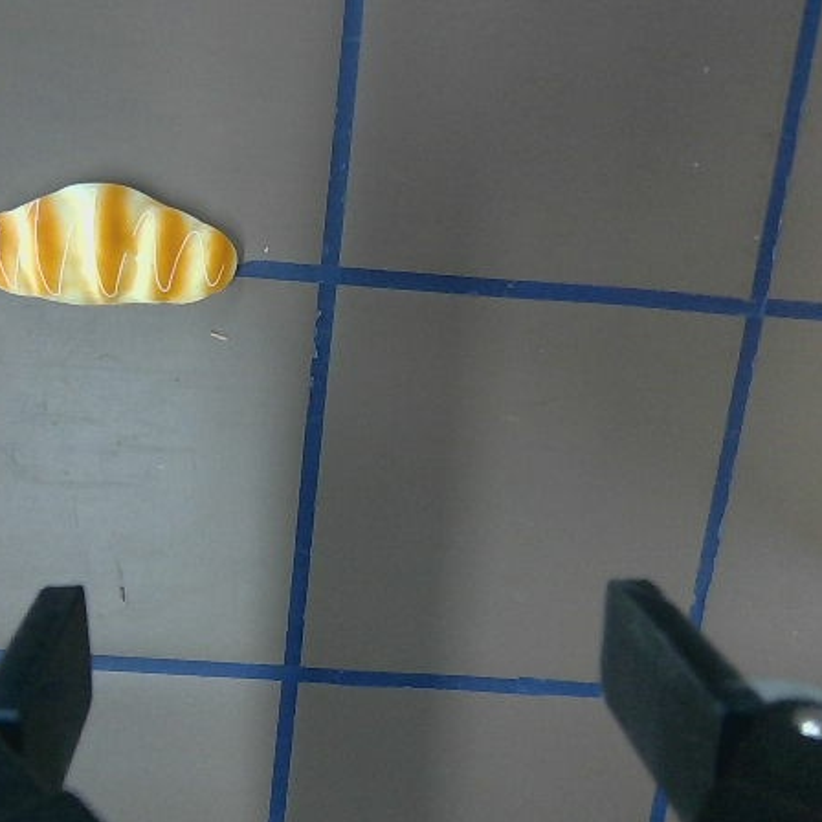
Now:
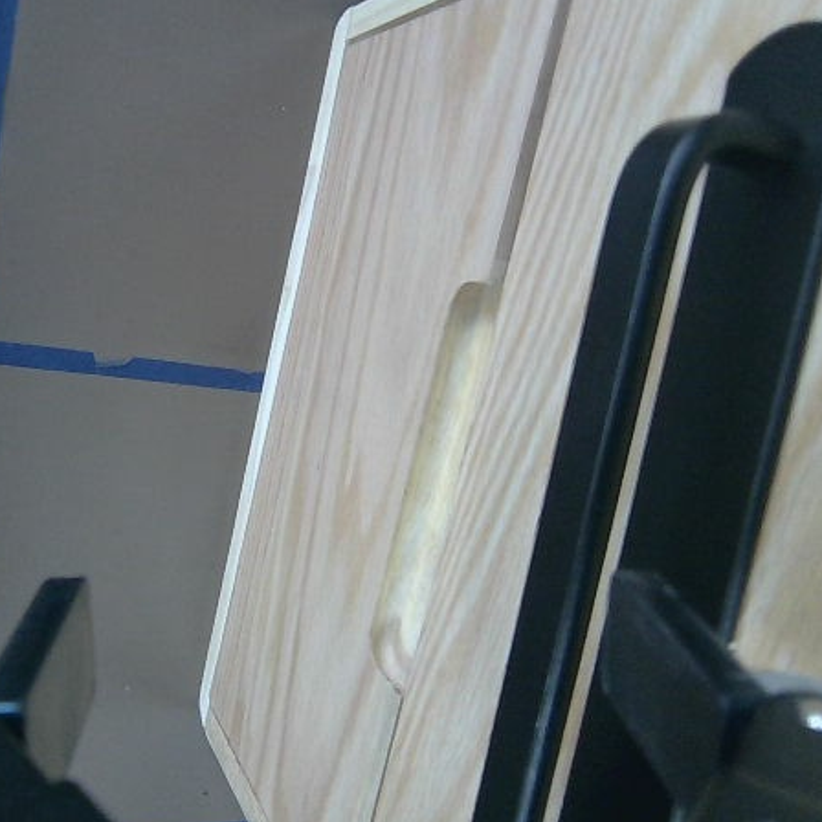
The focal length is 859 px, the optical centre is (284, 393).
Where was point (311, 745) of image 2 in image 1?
out of view
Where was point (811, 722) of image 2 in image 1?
on the gripper
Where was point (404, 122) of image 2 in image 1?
out of view
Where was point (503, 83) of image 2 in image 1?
out of view
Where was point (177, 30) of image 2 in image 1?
out of view
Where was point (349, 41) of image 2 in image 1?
out of view
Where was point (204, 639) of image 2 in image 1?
out of view
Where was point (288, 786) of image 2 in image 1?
out of view
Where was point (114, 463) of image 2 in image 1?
out of view
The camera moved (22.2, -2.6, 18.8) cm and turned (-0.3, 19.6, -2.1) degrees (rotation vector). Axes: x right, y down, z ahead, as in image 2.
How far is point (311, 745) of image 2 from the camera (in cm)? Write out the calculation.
In image 1: out of view, so can't triangulate
Depth by eye ≈ 30.4 cm
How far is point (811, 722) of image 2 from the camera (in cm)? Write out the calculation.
In image 1: it moves with the camera, so can't triangulate
Depth by eye ≈ 9.8 cm
